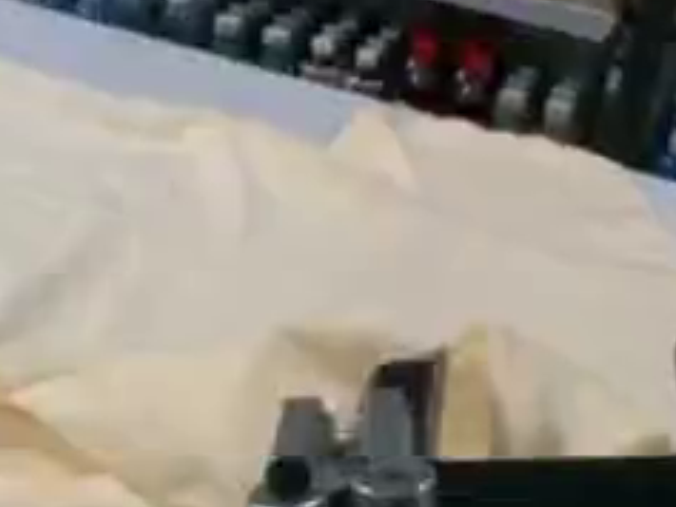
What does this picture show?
It shows a blurry close view of a rumpled cream cloth with a grey gripper at the bottom and a row of small grey and red objects at the top.
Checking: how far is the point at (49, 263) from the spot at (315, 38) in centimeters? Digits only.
104
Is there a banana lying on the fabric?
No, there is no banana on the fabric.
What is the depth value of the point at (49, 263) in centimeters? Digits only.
38
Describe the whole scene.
A wrinkled, cream-coloured cloth is spread across most of the view, over a pale surface. Behind it, along the top, is a row of small, blurry objects that are mostly grey, with two that have red tops. The grey fingers of a gripper show at the bottom edge, next to a black shape on the right.
